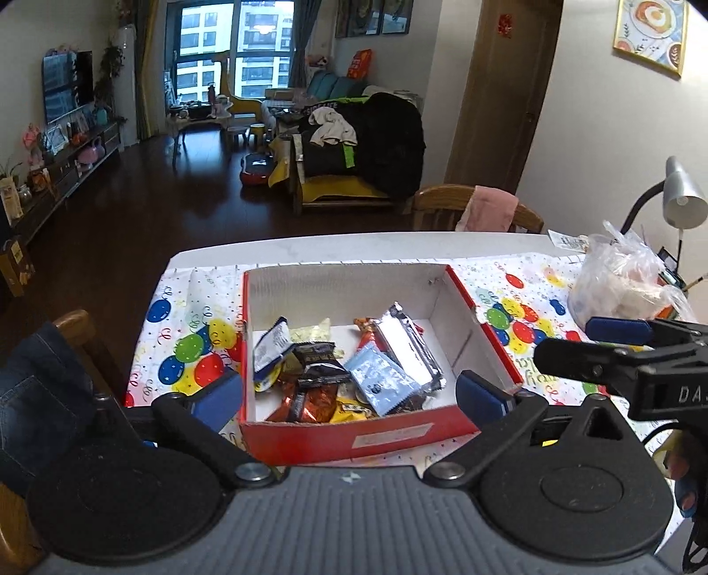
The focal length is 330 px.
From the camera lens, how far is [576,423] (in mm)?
70

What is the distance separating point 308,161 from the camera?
187.3 cm

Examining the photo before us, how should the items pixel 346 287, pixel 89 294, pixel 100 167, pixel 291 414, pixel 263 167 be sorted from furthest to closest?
pixel 100 167, pixel 263 167, pixel 89 294, pixel 346 287, pixel 291 414

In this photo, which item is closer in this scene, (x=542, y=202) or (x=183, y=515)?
(x=183, y=515)

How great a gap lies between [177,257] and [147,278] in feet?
4.236

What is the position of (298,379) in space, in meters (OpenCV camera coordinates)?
(-0.056, 0.092, 0.348)

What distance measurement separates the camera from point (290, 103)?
3502 millimetres

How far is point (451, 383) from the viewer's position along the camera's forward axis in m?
0.432

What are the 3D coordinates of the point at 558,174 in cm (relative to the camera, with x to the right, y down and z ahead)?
(83.9, -48.6, 108.3)

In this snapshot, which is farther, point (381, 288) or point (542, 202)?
point (542, 202)

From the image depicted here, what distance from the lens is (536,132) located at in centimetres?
113.1

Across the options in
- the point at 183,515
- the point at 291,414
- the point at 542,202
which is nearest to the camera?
the point at 183,515

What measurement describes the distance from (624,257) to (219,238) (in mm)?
2025

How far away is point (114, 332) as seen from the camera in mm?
1283

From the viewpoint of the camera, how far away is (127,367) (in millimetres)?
1162

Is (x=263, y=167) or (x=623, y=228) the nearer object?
(x=623, y=228)

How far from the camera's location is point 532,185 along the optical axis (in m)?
1.233

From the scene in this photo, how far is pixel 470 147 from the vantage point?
2.272m

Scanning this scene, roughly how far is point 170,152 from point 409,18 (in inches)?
116.07

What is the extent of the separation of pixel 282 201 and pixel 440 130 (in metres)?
1.282

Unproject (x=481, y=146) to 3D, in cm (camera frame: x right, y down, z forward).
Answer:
(103.6, -117.0, 228.8)

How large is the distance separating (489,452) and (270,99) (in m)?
4.797

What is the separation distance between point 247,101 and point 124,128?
1.751 metres
